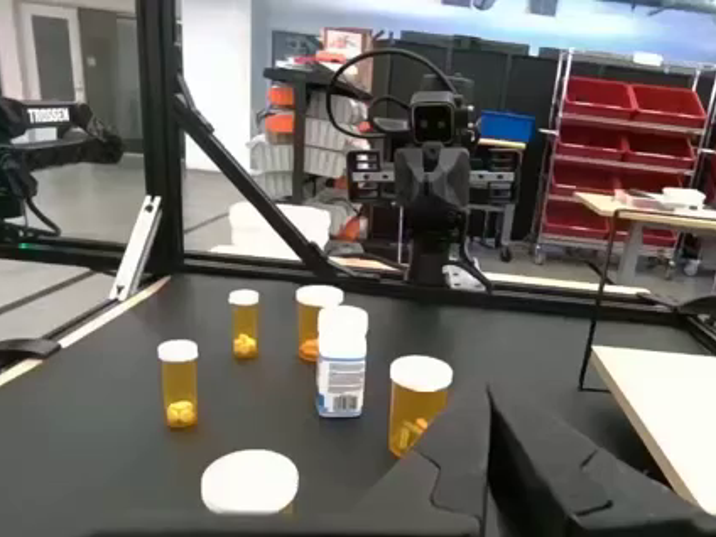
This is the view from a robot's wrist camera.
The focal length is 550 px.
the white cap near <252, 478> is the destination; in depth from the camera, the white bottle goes closer
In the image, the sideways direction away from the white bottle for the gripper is right.
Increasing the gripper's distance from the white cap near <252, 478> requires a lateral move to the right.
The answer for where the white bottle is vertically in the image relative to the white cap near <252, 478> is up.
